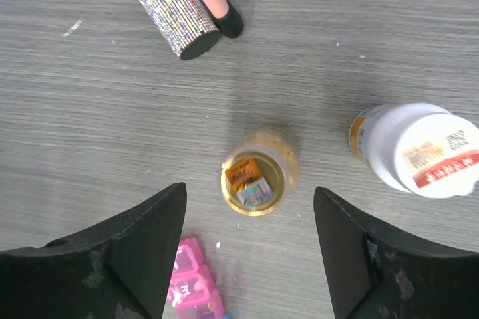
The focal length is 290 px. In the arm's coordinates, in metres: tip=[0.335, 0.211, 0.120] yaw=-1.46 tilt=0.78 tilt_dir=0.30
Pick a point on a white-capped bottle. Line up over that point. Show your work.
White-capped bottle: pixel (422, 149)
Spot straight below the gripper: (250, 189)
Offset right in the image ≈ 0.081 m
Offset up in the image ≈ 0.024 m
Image right, in the arm's axes = (cos(yaw), sin(yaw)) = (cos(-1.46), sin(-1.46)) = (0.111, -0.994)
Image up, in the arm's axes = (-sin(yaw), cos(yaw)) = (0.994, 0.111)
Move = offset right * image right + offset up * image up = 0.081 * (0.111, -0.994) + 0.024 * (0.994, 0.111) = (0.033, -0.078) m
Goal = tip + move = (0.335, 0.211) + (0.033, -0.078) = (0.368, 0.133) m
Length of the move = sqrt(0.033^2 + (-0.078)^2) = 0.085 m
Lined up already (within 0.02 m)? 0.085 >= 0.02, so no
